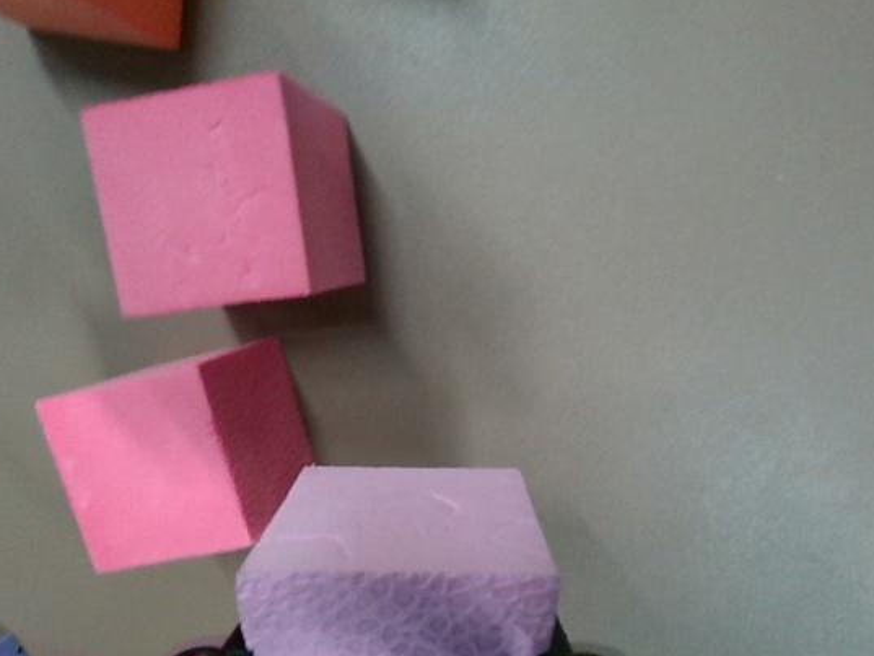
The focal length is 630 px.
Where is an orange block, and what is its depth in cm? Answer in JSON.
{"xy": [129, 17], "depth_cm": 19.8}
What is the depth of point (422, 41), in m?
0.214
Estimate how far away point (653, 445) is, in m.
0.232
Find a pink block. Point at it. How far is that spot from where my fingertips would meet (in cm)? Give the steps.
Where the fingertips would meet: pixel (408, 628), depth ≈ 16.4 cm
Pink block: pixel (179, 456), depth ≈ 19.5 cm
Ahead = object depth - fingertip depth = 19.5 - 16.4 = 3.1 cm
Right of the fingertips ≈ -7.3 cm
Down from the fingertips ≈ -4.1 cm
Straight-line distance = sqrt(ahead^2 + right^2 + down^2) = sqrt(3.1^2 + (-7.3)^2 + (-4.1)^2) = 8.9 cm
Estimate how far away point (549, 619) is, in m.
0.119
